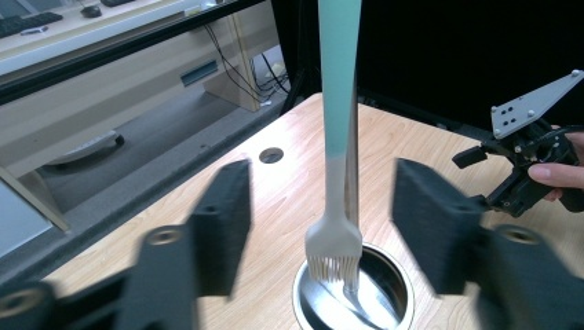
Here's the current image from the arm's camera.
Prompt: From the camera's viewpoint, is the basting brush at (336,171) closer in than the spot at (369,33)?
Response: yes

